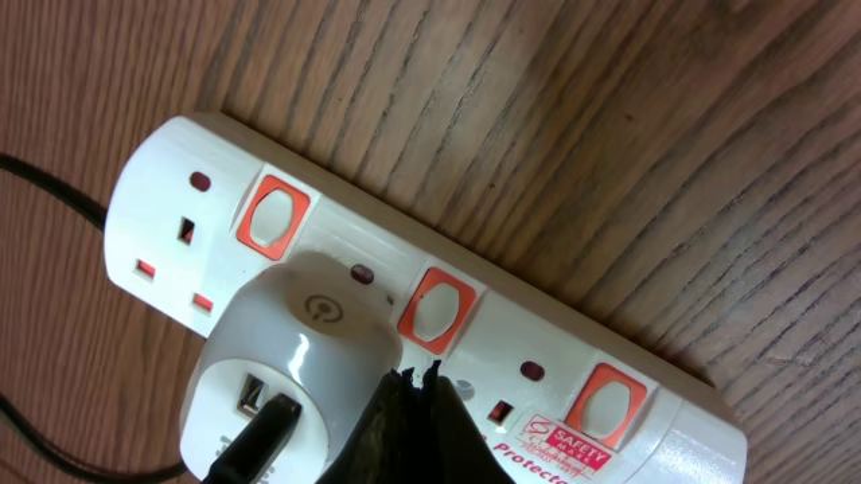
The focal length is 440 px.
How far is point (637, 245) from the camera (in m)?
0.127
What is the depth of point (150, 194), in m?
0.130
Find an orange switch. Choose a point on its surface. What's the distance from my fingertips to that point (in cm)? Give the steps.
Where the fingertips would meet: at (426, 400), depth ≈ 9.5 cm
Orange switch: at (611, 398), depth ≈ 12.0 cm
Ahead = object depth - fingertip depth = 12.0 - 9.5 = 2.5 cm
Right of the fingertips ≈ 5.1 cm
Down from the fingertips ≈ 0.9 cm
Straight-line distance = sqrt(ahead^2 + right^2 + down^2) = sqrt(2.5^2 + 5.1^2 + 0.9^2) = 5.8 cm
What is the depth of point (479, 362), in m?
0.123
